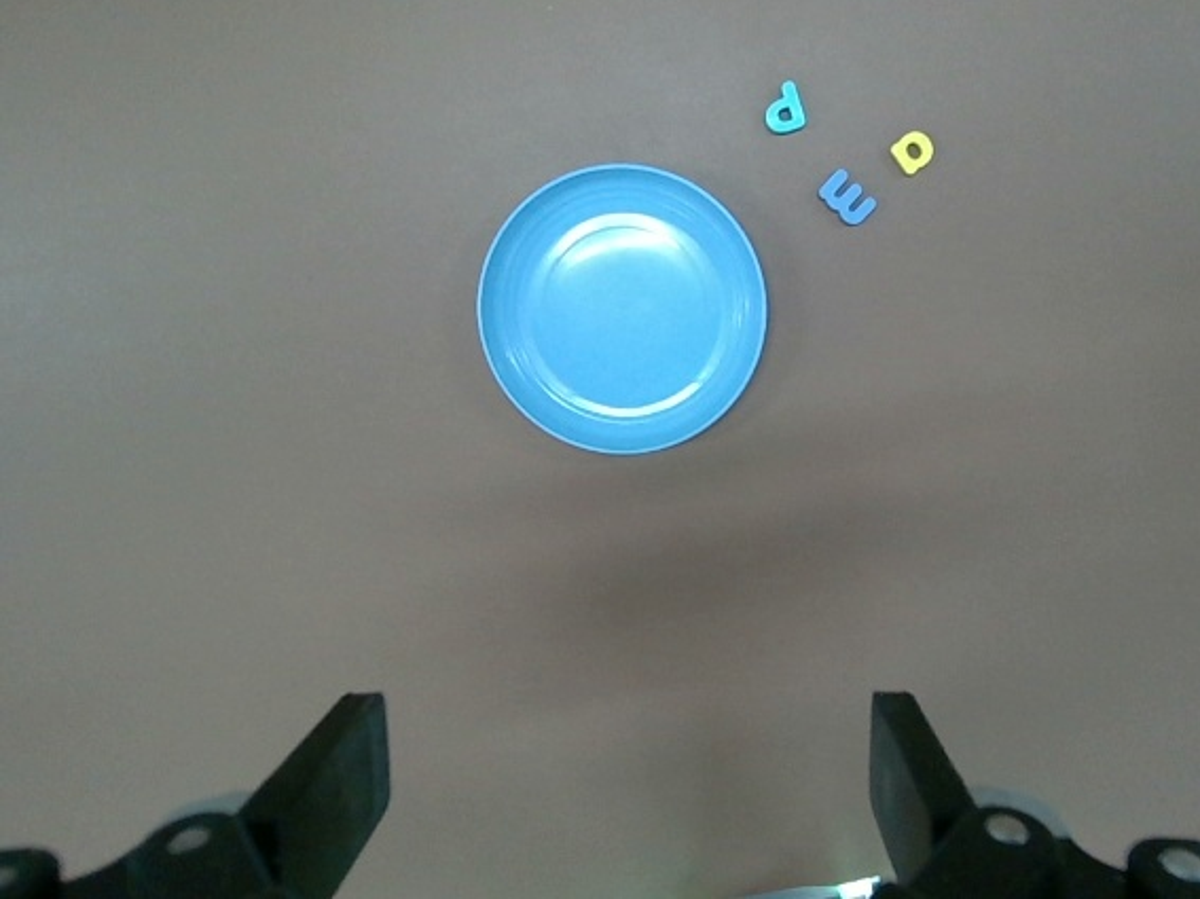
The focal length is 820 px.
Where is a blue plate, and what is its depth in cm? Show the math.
Location: (623, 290)
Edge pixels: (622, 166), (622, 453)
Span in the image = 453 − 166 = 287 px
Real span ≈ 19.8 cm
Distance from the camera = focal length × real span ÷ span in the image = 820 × 19.8 ÷ 287 = 56.6 cm
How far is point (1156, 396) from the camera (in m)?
0.593
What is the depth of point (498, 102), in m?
0.561
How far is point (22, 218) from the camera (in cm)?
57.6
